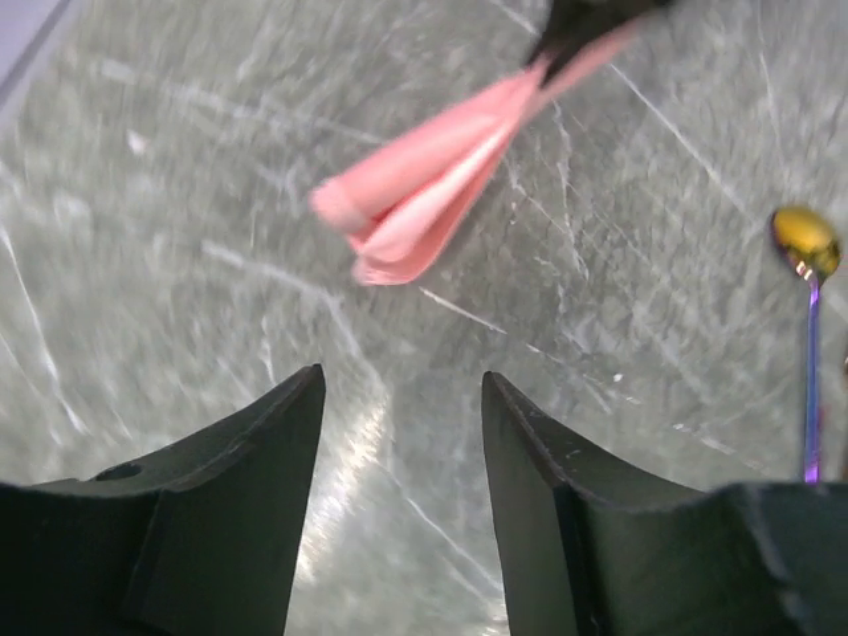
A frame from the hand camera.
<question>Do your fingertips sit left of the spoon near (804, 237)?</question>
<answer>yes</answer>
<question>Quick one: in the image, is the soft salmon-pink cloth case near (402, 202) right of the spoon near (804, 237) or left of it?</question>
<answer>left</answer>
